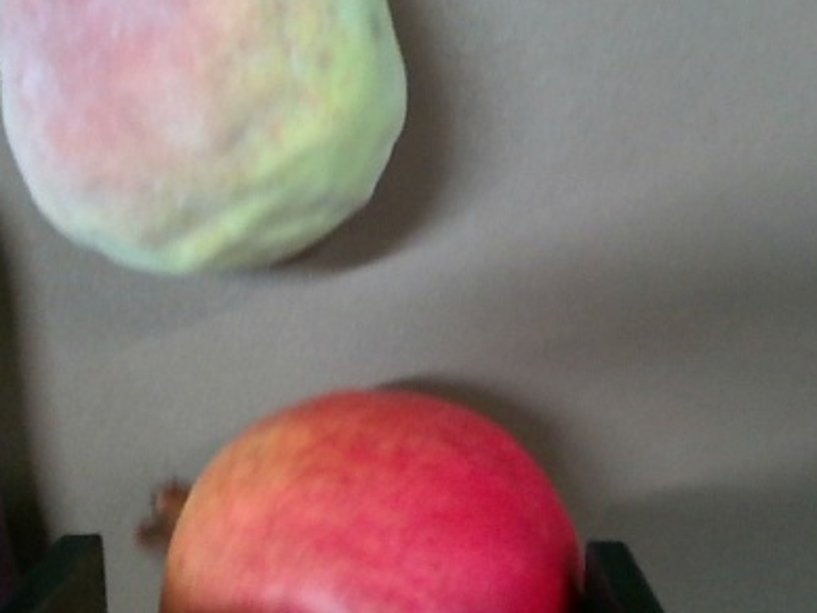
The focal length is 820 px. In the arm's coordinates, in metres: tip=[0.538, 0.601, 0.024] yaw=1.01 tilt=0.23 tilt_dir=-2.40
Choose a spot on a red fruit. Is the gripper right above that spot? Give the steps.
Red fruit: pixel (369, 574)
Going straight down, the gripper lands at: (351, 556)
Gap right in the picture ~ 0.014 m
Gap up in the picture ~ 0.013 m, ignoring height (the point only appears below the landing spot because of the viewpoint)
Picture right, in the arm's axes = (cos(yaw), sin(yaw)) = (cos(1.01), sin(1.01)) = (0.532, 0.847)
Picture up, in the arm's axes = (-sin(yaw), cos(yaw)) = (-0.847, 0.532)
Move = gap right * picture right + gap up * picture up = 0.014 * (0.532, 0.847) + 0.013 * (-0.847, 0.532) = (-0.004, 0.019) m
Goal = tip + move = (0.538, 0.601) + (-0.004, 0.019) = (0.534, 0.620) m
Length of the move = sqrt((-0.004)**2 + 0.019**2) = 0.019 m
Lined up (within 0.02 m)? 0.019 < 0.02, so yes
